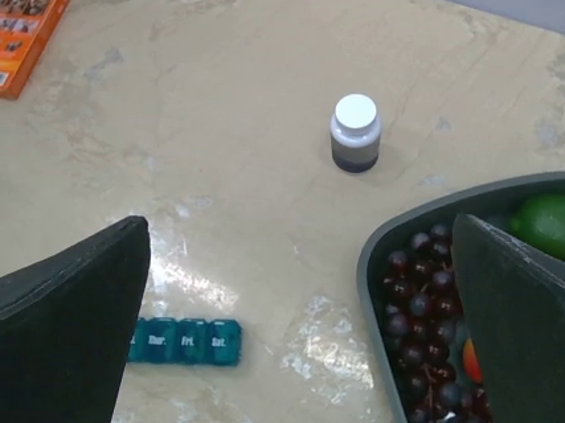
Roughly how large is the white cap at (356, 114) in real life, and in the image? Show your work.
Actual size ≈ 3.8 cm
Edge pixels: (335, 114), (376, 114)
Size in pixels = 376 - 335 = 41 px
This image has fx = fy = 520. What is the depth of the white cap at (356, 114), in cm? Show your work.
Distance from the camera = focal length * actual size / size in pixels = 520 * 3.8 / 41 = 48.2 cm
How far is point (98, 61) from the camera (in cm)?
66.0
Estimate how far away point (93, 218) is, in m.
0.556
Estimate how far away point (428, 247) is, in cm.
46.6
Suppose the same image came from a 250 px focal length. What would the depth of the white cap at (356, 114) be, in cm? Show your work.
Distance from the camera = focal length * actual size / size in pixels = 250 * 3.8 / 41 = 23.2 cm
